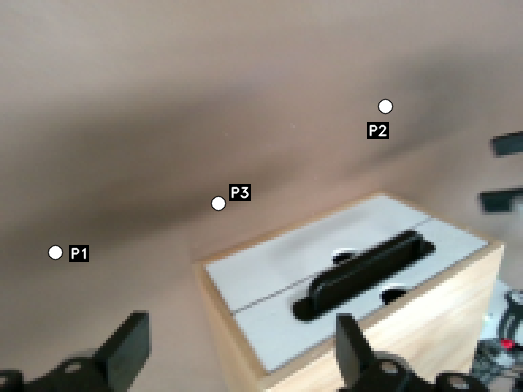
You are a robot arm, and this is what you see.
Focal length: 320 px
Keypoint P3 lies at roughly 415 mm from the camera.
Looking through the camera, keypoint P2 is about 494 mm away.
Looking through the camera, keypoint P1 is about 340 mm away.
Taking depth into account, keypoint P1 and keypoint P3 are 190 mm apart.
